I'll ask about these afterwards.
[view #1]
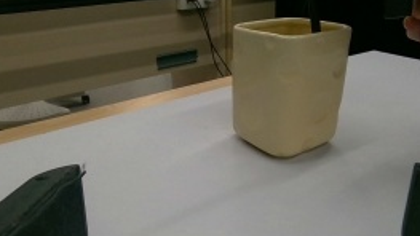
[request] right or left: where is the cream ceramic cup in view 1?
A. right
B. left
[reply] A. right
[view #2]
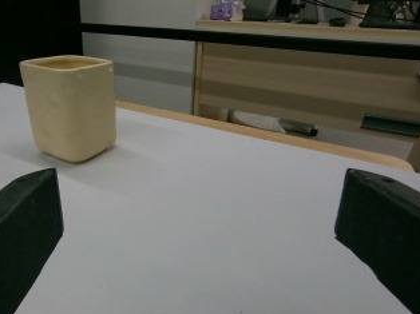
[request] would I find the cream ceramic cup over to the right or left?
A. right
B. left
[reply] B. left
